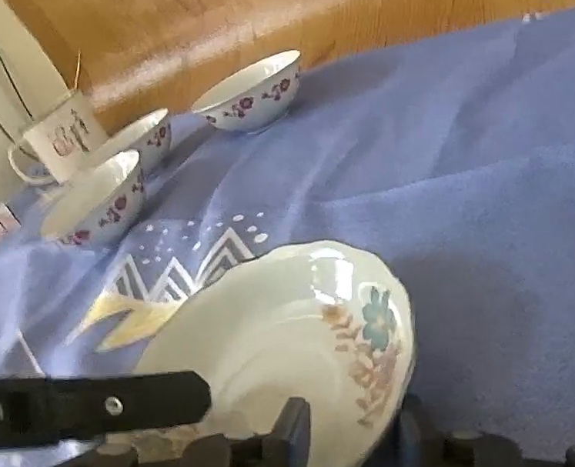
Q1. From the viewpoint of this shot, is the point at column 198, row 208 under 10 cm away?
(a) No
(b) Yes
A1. a

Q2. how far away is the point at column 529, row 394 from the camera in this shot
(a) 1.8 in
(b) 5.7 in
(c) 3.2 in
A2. b

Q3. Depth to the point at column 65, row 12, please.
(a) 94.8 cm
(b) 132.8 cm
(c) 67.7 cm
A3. c

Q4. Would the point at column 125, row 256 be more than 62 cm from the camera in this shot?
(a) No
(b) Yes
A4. a

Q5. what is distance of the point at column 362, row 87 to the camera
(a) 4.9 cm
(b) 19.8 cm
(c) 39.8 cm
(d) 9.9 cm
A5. c

